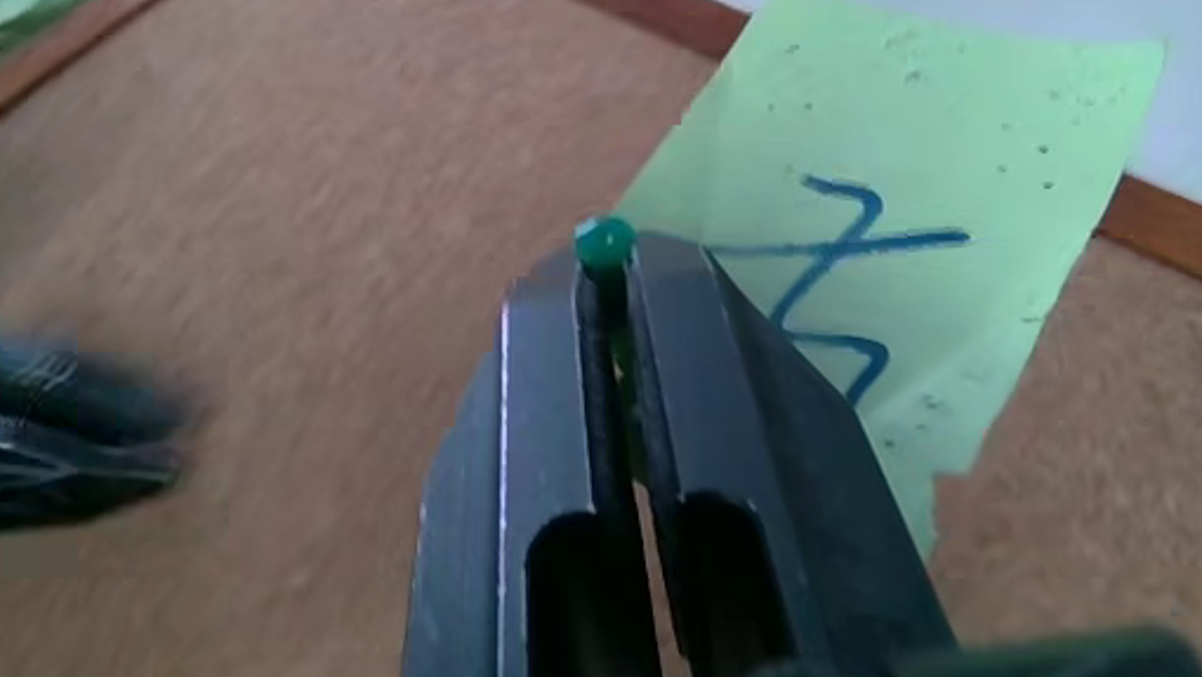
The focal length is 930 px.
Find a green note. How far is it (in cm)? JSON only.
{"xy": [899, 180], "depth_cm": 11.9}
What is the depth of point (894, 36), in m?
0.14
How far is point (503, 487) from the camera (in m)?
0.07
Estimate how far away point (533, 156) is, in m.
0.24
